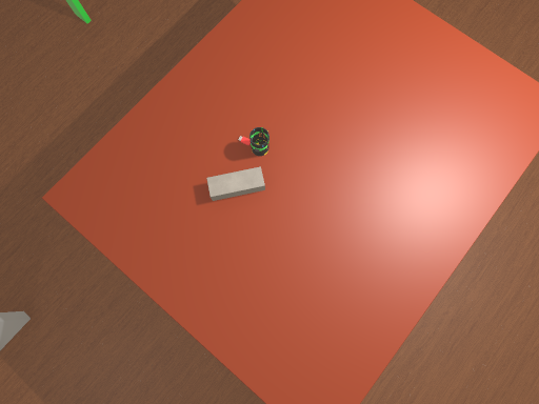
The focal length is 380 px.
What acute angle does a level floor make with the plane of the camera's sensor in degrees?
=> about 14 deg
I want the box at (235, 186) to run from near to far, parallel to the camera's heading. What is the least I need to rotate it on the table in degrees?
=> about 78 deg
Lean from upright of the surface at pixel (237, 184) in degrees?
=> about 89 deg
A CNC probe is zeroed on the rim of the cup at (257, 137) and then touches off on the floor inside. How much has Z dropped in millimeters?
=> about 84 mm
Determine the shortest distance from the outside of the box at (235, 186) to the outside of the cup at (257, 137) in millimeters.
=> about 51 mm
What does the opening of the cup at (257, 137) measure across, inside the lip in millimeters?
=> about 54 mm
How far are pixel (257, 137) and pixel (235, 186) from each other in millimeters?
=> about 181 mm
